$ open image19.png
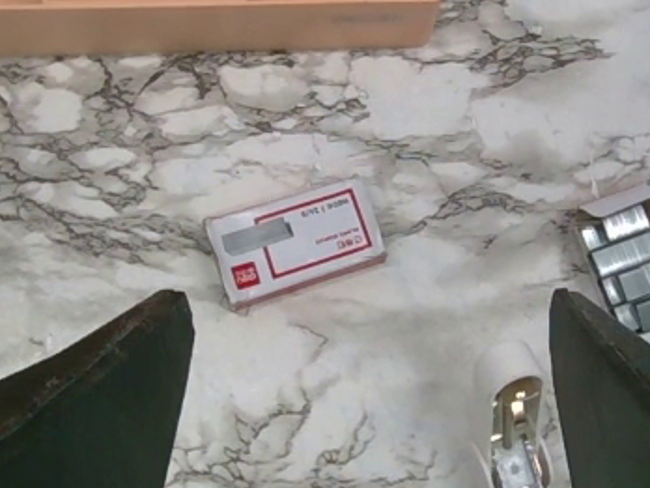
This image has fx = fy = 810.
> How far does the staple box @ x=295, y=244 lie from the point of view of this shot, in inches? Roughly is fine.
13 inches
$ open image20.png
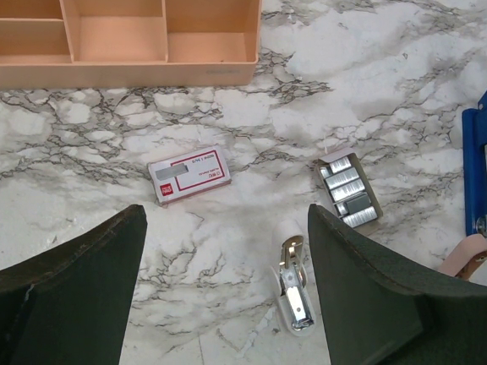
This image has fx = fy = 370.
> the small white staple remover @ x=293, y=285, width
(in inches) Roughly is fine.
1 inch
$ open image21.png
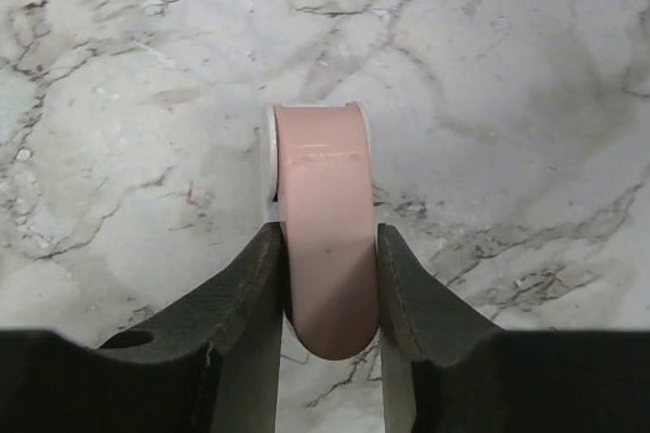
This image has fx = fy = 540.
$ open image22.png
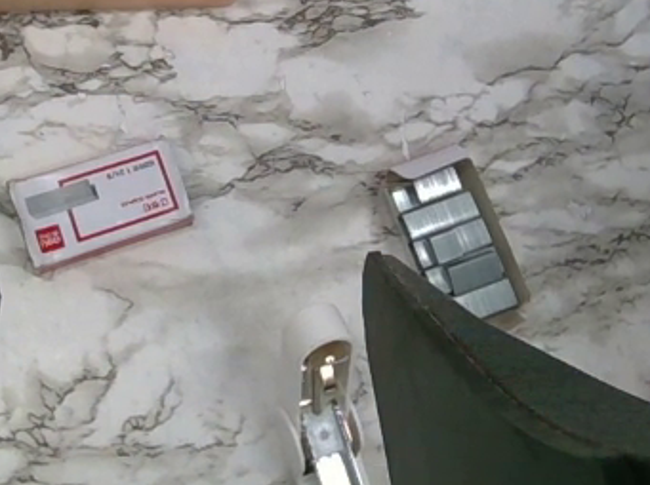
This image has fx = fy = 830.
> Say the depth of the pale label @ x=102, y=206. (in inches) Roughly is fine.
13 inches
